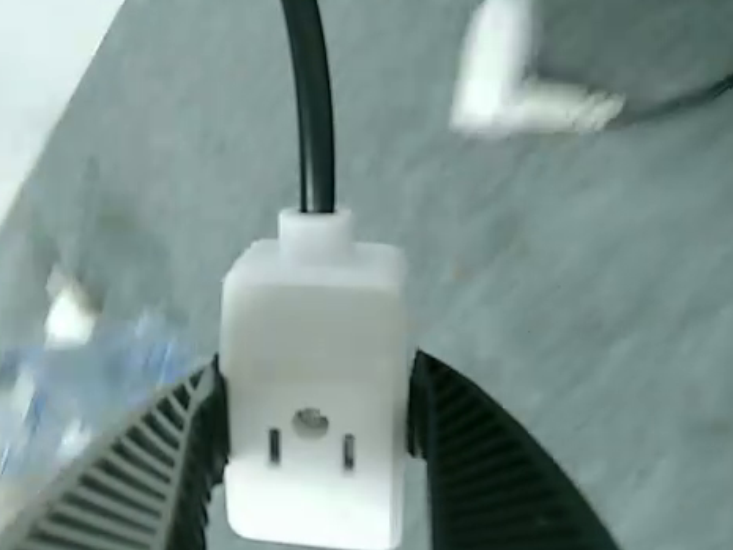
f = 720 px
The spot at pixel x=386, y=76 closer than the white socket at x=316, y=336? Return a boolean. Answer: False
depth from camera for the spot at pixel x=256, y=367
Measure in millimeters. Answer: 121 mm.
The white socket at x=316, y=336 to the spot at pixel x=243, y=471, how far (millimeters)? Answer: 29 mm.
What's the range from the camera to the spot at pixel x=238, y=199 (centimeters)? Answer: 47.4 cm.
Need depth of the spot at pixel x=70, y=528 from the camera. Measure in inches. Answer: 3.4 in.
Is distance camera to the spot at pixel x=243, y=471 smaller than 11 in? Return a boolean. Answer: True
